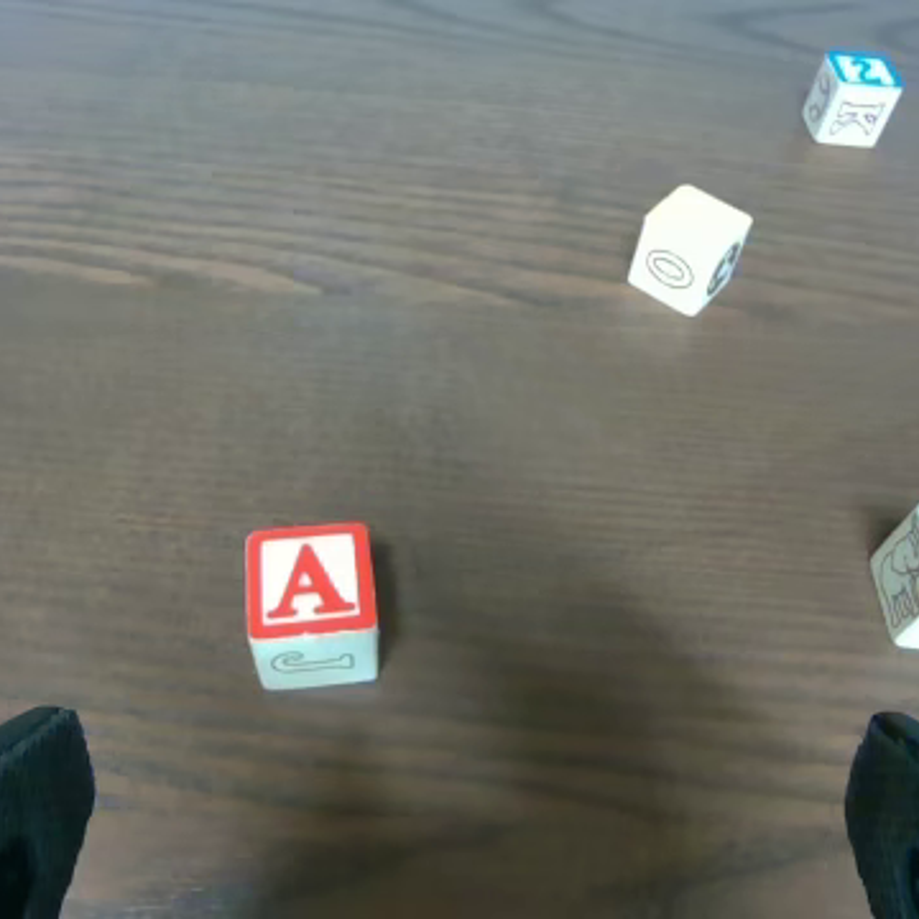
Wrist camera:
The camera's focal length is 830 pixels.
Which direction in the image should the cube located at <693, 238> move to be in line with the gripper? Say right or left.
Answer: left
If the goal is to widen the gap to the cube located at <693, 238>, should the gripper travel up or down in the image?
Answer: down
